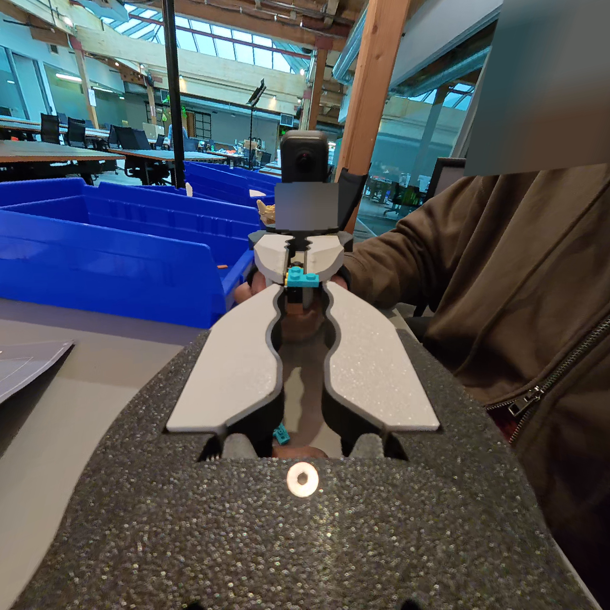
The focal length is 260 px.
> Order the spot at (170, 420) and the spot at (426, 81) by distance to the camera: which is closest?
spot at (170, 420)
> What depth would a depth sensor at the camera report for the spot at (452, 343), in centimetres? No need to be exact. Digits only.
32
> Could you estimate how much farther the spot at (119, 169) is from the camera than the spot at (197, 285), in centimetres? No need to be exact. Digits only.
453
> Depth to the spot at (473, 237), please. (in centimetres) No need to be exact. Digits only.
32
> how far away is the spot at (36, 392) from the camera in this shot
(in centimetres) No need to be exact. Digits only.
19
